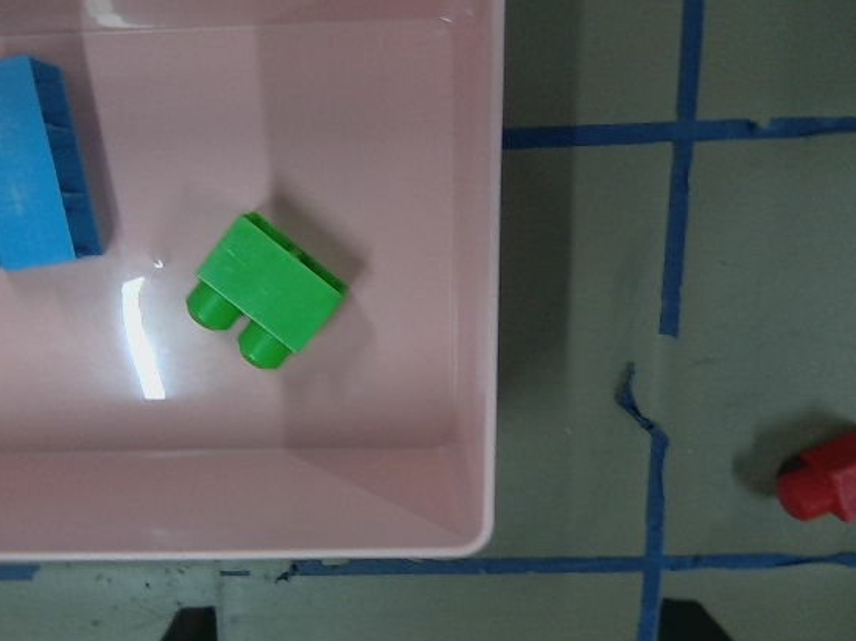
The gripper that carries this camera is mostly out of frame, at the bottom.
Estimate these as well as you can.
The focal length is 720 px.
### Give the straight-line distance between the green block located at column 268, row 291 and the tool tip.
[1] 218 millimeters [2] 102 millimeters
1

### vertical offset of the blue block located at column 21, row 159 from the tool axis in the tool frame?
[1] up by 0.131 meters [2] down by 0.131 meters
1

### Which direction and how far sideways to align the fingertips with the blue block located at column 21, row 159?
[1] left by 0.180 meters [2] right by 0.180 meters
1

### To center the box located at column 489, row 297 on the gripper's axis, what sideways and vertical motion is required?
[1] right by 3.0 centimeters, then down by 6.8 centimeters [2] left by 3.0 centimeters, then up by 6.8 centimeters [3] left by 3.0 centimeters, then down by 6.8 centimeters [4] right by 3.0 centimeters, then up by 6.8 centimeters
4

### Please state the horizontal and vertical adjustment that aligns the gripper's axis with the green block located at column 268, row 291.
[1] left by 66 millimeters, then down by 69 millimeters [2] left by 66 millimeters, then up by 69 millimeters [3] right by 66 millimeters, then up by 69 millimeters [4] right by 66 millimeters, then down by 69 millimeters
2

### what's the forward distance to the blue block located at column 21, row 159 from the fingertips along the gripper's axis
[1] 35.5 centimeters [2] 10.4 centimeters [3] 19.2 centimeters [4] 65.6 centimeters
3

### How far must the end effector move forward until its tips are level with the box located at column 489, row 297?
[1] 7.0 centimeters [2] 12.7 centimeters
2

